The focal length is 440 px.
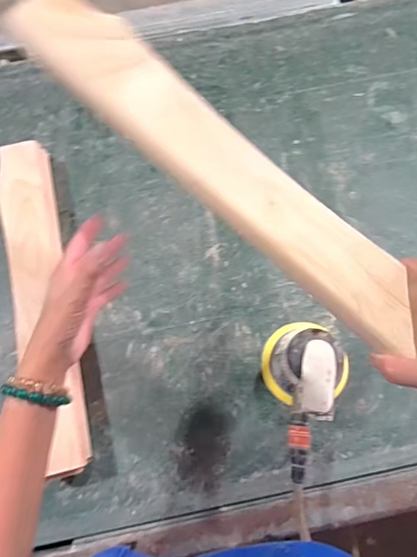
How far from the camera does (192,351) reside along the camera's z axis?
2.065ft

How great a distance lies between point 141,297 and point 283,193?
34.7cm

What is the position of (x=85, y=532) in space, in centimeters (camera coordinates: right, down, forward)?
(-15.7, 32.5, 55.3)

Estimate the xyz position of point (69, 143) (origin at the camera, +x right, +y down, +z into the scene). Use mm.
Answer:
(-237, -229, 748)

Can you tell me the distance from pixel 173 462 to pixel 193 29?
749 mm

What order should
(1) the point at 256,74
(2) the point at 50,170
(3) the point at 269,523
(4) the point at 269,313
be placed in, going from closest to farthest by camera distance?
(3) the point at 269,523 < (4) the point at 269,313 < (2) the point at 50,170 < (1) the point at 256,74

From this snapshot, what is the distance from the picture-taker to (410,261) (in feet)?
1.207

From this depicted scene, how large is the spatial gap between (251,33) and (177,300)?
1.724 ft

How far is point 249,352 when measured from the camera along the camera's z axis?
0.627 m

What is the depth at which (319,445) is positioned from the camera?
22.75 inches

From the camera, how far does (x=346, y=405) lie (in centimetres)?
59.6

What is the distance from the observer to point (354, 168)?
712 mm

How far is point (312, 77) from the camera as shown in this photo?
0.774 m

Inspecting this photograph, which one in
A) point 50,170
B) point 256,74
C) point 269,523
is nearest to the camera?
point 269,523

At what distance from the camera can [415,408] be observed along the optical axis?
59.3cm

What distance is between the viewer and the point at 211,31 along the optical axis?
2.682ft

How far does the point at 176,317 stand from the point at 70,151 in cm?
34.4

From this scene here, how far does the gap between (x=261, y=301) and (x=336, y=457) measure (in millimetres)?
235

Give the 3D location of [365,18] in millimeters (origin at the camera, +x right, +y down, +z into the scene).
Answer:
(289, -479, 811)

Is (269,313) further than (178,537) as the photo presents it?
Yes

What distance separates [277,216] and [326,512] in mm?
418

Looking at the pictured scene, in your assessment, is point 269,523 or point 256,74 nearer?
point 269,523

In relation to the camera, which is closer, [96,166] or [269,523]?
[269,523]
